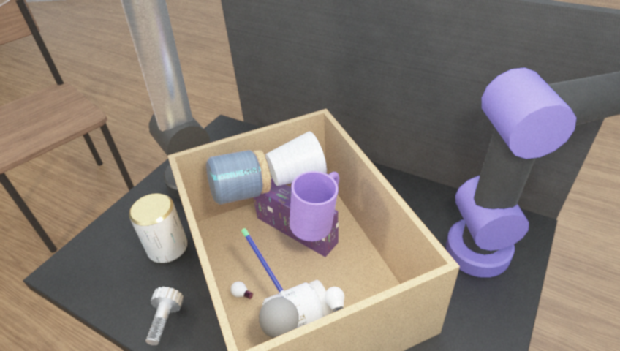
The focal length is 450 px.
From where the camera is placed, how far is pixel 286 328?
0.59 meters

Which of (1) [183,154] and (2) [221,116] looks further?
(2) [221,116]

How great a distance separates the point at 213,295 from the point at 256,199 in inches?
11.55

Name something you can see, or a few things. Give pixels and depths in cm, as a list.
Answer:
- mug (309, 214): 66.5 cm
- bolt (164, 306): 70.3 cm
- pen (263, 262): 67.8 cm
- cup (296, 159): 72.2 cm

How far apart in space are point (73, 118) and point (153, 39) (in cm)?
119.3

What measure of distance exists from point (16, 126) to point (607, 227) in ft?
7.62

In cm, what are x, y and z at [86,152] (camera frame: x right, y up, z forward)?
(-115.4, 11.9, 230.1)

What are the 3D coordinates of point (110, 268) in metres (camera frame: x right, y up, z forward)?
(-0.361, -0.168, 0.804)

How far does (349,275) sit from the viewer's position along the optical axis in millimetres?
763

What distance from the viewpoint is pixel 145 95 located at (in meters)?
2.68

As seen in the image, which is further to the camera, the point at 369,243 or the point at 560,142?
the point at 369,243

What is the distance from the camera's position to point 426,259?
624 millimetres

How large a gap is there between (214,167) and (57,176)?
5.920 feet

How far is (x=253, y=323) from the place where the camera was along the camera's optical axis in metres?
0.71

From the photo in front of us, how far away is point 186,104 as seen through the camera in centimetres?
82.2

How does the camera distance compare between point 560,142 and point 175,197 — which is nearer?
point 560,142

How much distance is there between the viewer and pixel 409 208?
0.64 meters

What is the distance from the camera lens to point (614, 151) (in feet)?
6.85
